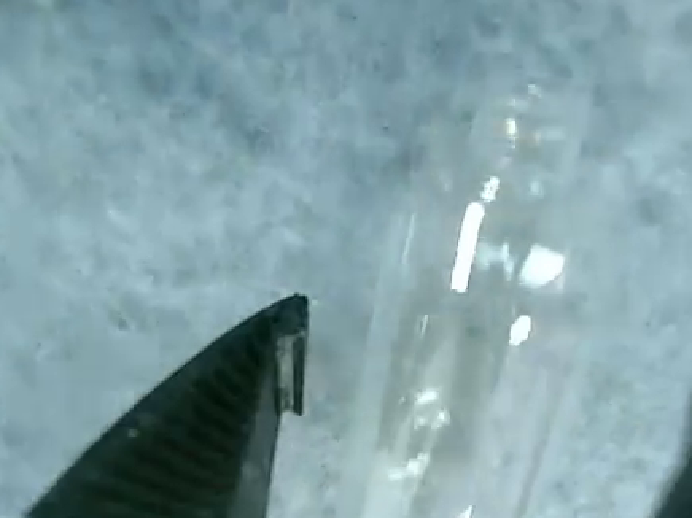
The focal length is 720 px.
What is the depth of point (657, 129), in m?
0.140
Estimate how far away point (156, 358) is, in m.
0.172
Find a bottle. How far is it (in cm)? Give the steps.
Location: (478, 329)
Opposite edges: (374, 314), (578, 355)
Apparent size = √((578 - 374)² + (355 - 314)²) = 208 px
Physical size ≈ 4.8 cm
Distance = focal length · physical size / apparent size = 720 · 4.8 / 208 = 16.6 cm
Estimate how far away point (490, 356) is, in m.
0.166
